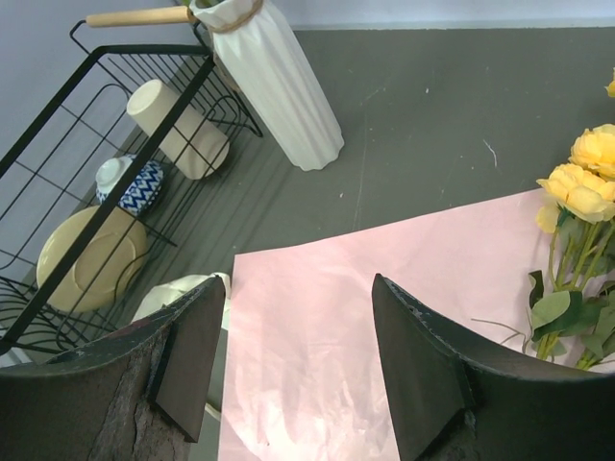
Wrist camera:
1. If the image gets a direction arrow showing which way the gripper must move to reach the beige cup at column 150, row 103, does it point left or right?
Left.
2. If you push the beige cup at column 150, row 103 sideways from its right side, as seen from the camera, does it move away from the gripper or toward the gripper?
Away from the gripper.
